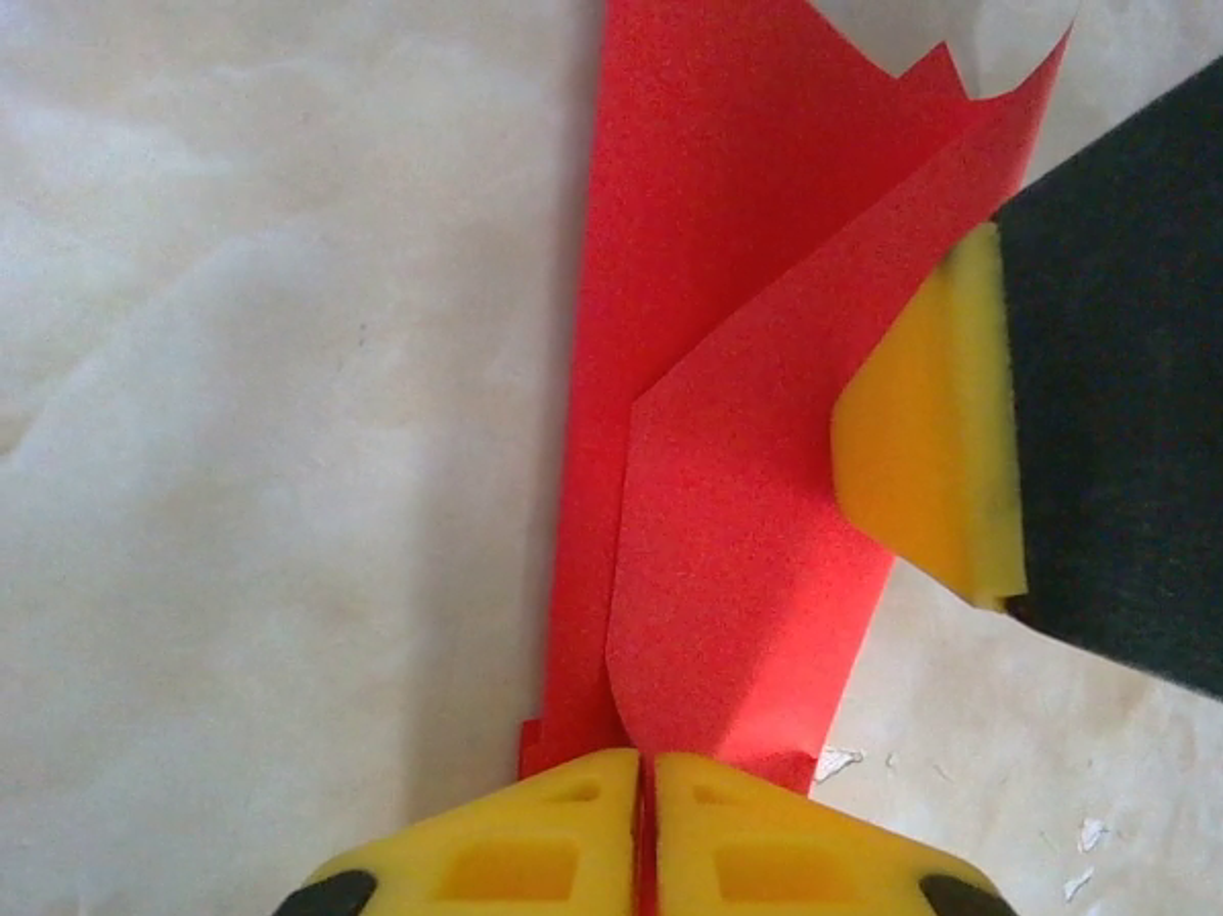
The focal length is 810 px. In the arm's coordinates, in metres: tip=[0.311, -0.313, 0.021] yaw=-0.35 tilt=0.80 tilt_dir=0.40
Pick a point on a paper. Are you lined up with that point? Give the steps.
Paper: at (706, 409)
Going straight down, the gripper lands at: (620, 779)
Error right in the image ~ 0.010 m
Error up in the image ~ 0.046 m
Image right, in the arm's axes = (cos(yaw), sin(yaw)) = (cos(-0.35), sin(-0.35)) = (0.939, -0.343)
Image up, in the arm's axes = (-sin(yaw), cos(yaw)) = (0.343, 0.939)
Move = error right * image right + error up * image up = 0.010 * (0.939, -0.343) + 0.046 * (0.343, 0.939) = (0.025, 0.040) m
New position = tip + move = (0.311, -0.313) + (0.025, 0.040) = (0.336, -0.273) m
Length of the move = sqrt(0.025**2 + 0.040**2) = 0.047 m
Lined up (within 0.02 m)? 0.047 >= 0.02, so no
